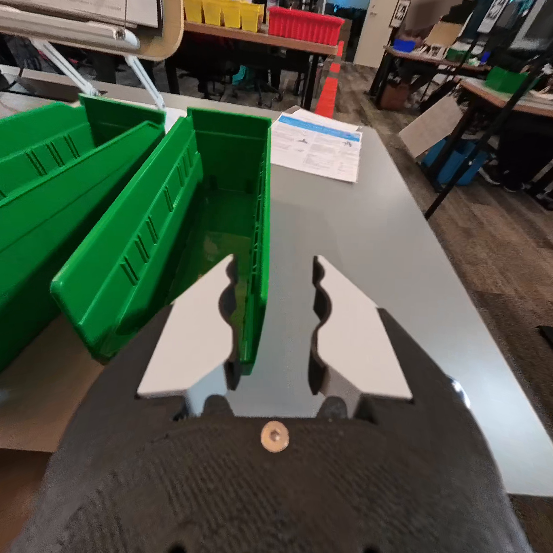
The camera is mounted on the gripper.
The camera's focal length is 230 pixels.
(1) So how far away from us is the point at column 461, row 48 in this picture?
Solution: 3.393 metres
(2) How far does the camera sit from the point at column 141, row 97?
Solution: 0.575 metres
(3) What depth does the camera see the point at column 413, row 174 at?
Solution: 2.217 metres
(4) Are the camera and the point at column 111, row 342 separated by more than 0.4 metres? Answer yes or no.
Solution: No
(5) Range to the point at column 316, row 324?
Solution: 0.231 metres
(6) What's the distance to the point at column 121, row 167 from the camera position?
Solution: 0.226 metres
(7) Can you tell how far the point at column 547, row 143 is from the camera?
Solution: 2.018 metres
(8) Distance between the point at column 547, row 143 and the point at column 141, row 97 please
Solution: 3.135 metres
